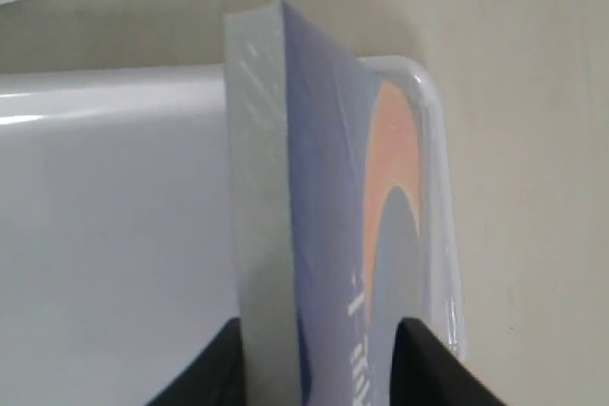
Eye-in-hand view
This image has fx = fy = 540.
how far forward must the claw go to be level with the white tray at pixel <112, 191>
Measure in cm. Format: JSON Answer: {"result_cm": 9.9}
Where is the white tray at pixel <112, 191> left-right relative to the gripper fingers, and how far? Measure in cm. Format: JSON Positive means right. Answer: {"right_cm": -8.2}
